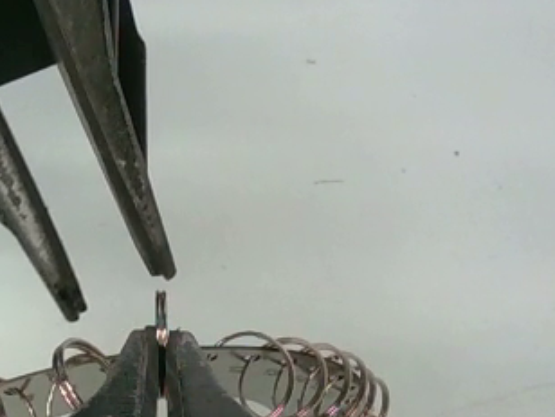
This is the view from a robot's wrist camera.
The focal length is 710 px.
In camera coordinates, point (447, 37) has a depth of 723 millimetres.
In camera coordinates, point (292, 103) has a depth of 642 millimetres.
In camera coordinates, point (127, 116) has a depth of 148 millimetres.
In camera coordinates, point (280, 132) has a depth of 620 millimetres.
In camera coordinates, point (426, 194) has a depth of 610 millimetres.
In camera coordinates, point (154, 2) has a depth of 691 millimetres.
